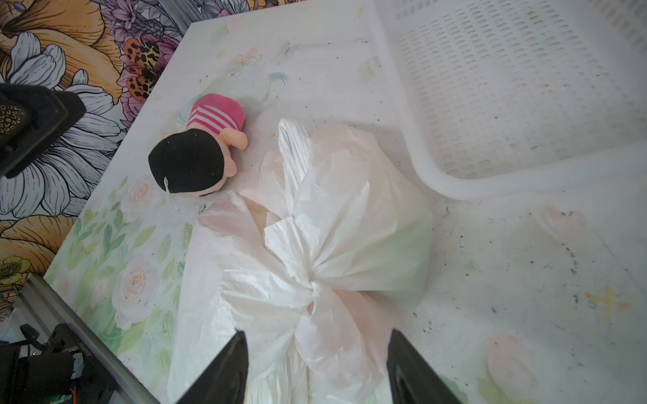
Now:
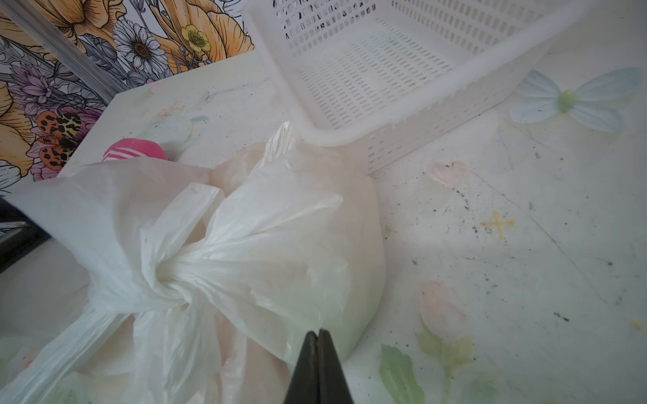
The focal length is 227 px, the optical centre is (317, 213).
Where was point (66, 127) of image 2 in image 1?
[147, 57]
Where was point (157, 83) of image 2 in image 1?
[233, 18]
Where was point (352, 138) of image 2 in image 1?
[482, 197]
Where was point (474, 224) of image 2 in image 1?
[577, 292]
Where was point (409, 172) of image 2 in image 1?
[512, 208]
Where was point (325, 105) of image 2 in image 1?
[424, 95]
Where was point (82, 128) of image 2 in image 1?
[160, 58]
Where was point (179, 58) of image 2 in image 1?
out of view
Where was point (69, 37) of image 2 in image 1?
out of view
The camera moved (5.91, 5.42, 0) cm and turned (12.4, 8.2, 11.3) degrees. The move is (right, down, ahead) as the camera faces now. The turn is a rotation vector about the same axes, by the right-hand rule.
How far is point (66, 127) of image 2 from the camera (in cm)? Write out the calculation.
Match in image 1: (147, 57)
Lens distortion: small, but non-square pixels can throw off triangulation
Depth by eye ≈ 59.9 cm
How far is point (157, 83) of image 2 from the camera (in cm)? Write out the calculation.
Match in image 1: (233, 18)
Lens distortion: small, but non-square pixels can throw off triangulation
Depth by eye ≈ 60.5 cm
